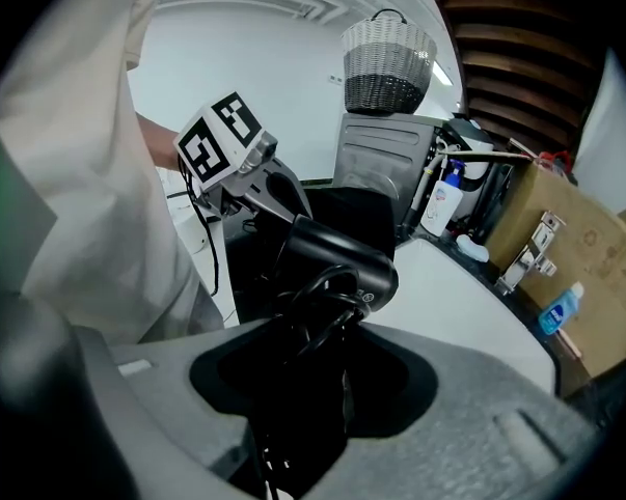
Locate the hair dryer with one point.
(333,258)
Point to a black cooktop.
no black cooktop visible
the depth at the spot at (178,164)?
~6.2 inches
How do the spot at (346,132) and the spot at (239,114) compare, which is closer to the camera?
the spot at (239,114)
